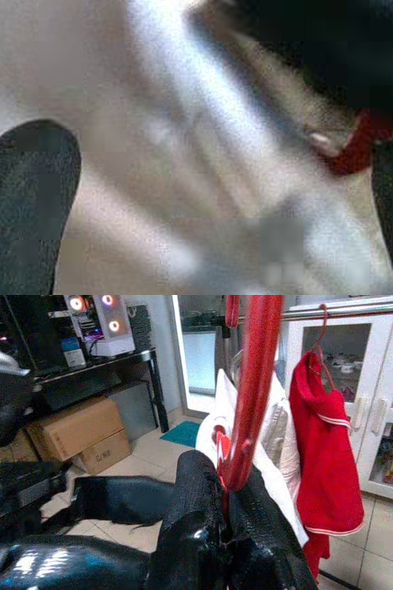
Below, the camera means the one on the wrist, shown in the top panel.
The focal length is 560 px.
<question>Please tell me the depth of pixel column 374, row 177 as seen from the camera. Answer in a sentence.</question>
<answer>From the viewpoint of this photo, pixel column 374, row 177 is 0.105 m away.</answer>
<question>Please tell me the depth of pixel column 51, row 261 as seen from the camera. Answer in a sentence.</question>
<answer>From the viewpoint of this photo, pixel column 51, row 261 is 0.096 m away.</answer>
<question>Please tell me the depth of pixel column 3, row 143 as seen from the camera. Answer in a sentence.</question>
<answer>From the viewpoint of this photo, pixel column 3, row 143 is 0.087 m away.</answer>
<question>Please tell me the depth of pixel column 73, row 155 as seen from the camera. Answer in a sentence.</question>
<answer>From the viewpoint of this photo, pixel column 73, row 155 is 0.102 m away.</answer>
